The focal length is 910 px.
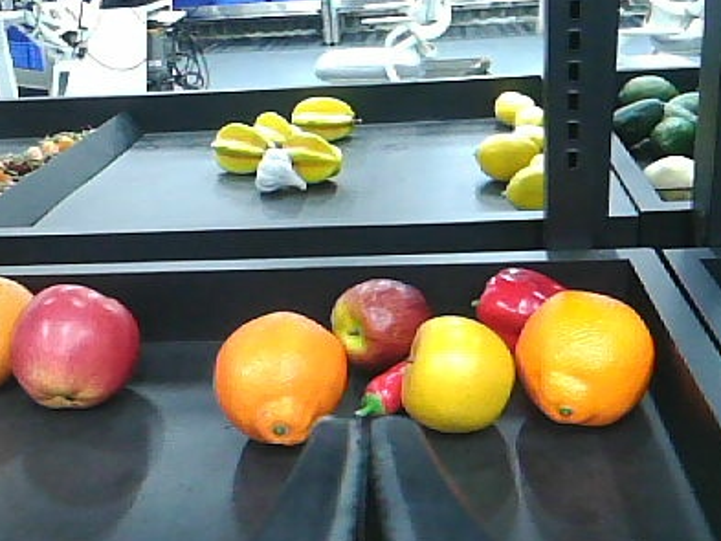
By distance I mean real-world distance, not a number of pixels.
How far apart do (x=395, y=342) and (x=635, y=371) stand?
0.18 m

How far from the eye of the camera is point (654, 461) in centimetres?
59.8

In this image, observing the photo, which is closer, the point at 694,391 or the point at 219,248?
the point at 694,391

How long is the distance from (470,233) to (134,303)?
0.32 metres

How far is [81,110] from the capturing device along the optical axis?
157.3 centimetres

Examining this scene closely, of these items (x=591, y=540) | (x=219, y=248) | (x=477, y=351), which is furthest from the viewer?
(x=219, y=248)

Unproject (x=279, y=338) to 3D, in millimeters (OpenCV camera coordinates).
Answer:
(-54, 46, 621)

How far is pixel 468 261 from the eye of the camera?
2.532 ft

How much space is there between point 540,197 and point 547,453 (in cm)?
46.5

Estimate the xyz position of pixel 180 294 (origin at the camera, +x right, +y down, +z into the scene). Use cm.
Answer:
(-15.7, 2.1, 80.4)

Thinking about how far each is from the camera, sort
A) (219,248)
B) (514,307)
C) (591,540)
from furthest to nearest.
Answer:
(219,248)
(514,307)
(591,540)

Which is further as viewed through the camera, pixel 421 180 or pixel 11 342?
pixel 421 180

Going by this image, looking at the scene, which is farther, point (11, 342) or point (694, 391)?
point (11, 342)

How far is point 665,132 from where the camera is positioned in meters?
1.20

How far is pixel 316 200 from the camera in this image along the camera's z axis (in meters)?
1.17

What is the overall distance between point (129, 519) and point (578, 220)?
0.43 m

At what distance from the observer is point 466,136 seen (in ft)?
4.67

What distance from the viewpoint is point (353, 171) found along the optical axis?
4.210 ft

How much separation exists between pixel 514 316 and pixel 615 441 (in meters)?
0.12

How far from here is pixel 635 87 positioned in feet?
4.63

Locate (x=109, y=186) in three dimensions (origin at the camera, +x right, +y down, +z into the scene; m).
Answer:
(-0.357, -0.121, 1.305)

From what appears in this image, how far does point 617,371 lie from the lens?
1.982 feet

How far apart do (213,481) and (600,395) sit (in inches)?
10.39
